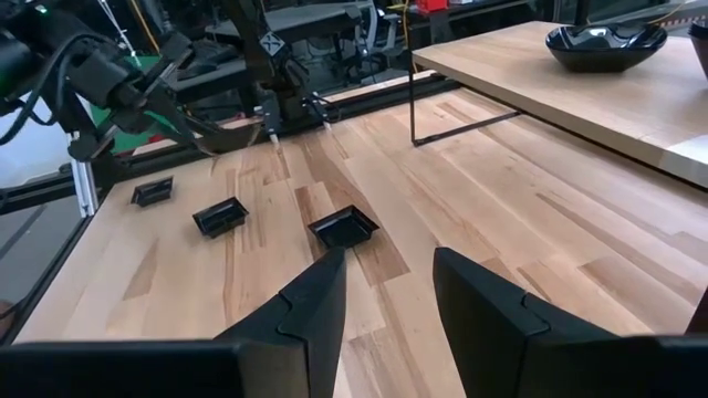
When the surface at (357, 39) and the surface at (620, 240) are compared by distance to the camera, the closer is the surface at (620, 240).
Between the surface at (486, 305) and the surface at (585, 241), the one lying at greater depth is the surface at (585, 241).
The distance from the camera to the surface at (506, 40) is 452 mm.
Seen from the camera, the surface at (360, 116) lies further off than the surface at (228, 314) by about 384 mm.
